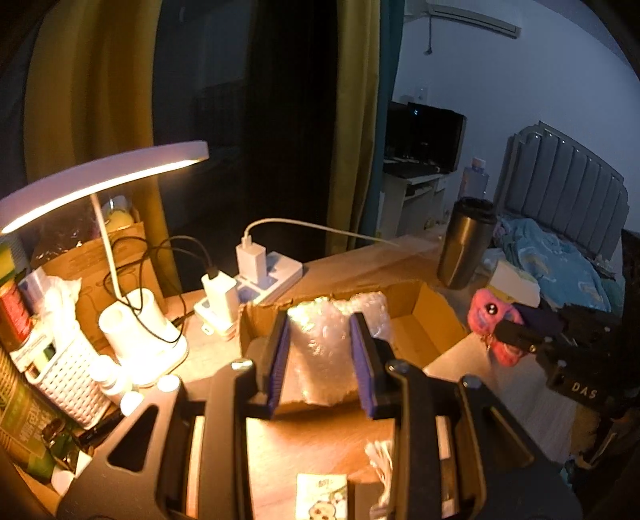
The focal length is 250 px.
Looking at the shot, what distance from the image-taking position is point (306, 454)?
0.196 m

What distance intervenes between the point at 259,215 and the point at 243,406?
0.888m

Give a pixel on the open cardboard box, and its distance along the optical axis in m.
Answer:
(424, 320), 0.339 m

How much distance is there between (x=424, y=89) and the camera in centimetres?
143.3

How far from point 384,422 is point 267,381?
9.18 inches

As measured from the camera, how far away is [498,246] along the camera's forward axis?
1.293 m

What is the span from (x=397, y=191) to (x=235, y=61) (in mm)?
919

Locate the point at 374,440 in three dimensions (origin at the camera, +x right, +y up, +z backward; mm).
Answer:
(61, -198, -210)

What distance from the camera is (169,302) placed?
0.355 metres

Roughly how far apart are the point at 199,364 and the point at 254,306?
11.4cm

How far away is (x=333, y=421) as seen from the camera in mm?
231

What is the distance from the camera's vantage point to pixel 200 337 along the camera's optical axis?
0.309 metres

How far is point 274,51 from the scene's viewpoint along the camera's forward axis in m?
0.642

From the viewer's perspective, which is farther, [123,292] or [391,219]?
[391,219]

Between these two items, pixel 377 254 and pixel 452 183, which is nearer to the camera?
pixel 377 254

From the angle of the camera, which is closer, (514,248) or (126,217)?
(126,217)

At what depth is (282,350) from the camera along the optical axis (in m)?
0.095

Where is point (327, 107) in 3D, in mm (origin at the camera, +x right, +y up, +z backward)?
(31, 563, -785)
